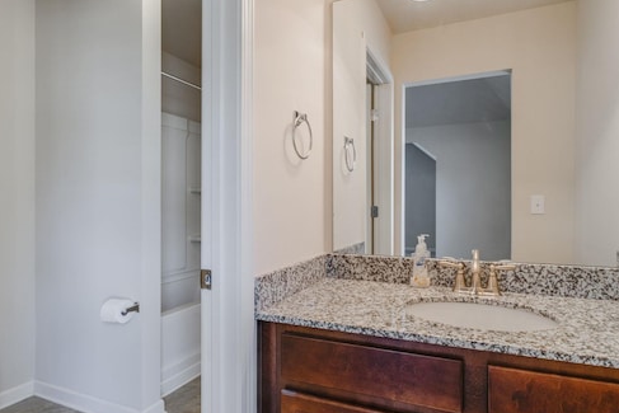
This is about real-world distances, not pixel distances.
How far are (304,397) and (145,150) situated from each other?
148cm

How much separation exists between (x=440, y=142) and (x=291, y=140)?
2.09 ft

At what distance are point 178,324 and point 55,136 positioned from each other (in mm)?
1388

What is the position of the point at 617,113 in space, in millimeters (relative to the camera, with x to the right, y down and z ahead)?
(1016, -306, 1266)

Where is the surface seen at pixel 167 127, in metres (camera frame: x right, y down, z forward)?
(-1.10, -0.61, 2.90)

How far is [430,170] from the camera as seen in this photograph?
5.19 feet

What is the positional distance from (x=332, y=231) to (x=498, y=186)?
26.5 inches

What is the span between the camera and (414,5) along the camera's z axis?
59.9 inches

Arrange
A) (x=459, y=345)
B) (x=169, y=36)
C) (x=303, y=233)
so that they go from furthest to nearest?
(x=169, y=36) → (x=303, y=233) → (x=459, y=345)

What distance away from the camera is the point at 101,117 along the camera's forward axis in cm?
205

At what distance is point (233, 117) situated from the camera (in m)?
1.05

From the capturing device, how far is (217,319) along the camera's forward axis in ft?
3.44

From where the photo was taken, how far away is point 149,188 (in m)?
1.96

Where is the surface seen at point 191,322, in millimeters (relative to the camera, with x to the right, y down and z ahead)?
(-827, 808, 2608)

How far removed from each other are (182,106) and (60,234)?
1.36 meters

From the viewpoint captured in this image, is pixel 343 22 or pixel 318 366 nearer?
pixel 318 366

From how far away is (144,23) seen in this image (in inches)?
76.0

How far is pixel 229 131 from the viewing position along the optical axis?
105 centimetres

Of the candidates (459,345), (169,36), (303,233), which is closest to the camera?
(459,345)

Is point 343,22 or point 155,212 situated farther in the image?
point 155,212

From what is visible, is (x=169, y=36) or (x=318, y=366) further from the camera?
(x=169, y=36)

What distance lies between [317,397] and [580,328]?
688 mm

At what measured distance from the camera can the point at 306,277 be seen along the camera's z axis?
4.60ft
